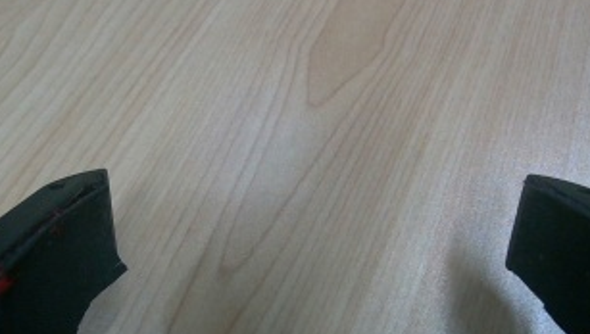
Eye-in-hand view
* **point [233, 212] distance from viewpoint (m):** 0.120
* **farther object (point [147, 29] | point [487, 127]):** point [147, 29]
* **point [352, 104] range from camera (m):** 0.135
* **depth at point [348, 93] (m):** 0.138
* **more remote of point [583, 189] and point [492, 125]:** point [492, 125]
